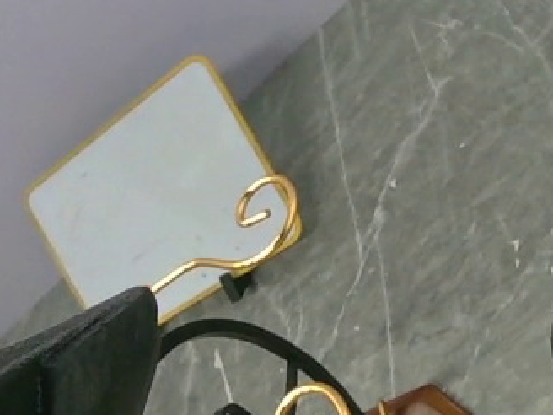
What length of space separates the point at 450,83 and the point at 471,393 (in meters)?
0.293

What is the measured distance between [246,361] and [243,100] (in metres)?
0.328

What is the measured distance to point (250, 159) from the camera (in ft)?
2.186

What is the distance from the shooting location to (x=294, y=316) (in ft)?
2.147

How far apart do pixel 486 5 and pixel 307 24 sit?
0.227 meters

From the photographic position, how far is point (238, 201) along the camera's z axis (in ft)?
2.230

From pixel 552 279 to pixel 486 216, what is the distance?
0.273 feet

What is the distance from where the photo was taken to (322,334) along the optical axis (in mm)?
620

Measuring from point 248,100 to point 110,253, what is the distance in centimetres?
24.4

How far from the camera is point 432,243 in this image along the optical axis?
22.53 inches

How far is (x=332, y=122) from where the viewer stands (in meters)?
0.714

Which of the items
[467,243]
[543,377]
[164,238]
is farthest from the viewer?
[164,238]

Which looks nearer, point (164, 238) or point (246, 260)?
point (246, 260)

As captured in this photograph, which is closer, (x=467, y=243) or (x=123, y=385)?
(x=123, y=385)

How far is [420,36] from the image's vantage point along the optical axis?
67.1cm

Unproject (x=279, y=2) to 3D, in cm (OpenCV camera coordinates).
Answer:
(0.4, -22.7, 74.9)

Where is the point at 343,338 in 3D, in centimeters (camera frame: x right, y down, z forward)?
(6.1, 12.0, 60.3)

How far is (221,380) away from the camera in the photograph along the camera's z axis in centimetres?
69.0

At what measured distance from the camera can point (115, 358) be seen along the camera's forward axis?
12.9 cm

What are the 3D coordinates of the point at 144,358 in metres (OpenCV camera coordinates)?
(-0.027, 0.032, 0.145)

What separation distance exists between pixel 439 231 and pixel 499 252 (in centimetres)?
6.4

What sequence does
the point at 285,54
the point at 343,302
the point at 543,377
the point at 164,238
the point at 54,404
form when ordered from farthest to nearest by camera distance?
the point at 285,54, the point at 164,238, the point at 343,302, the point at 543,377, the point at 54,404

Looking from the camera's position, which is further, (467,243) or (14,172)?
(14,172)
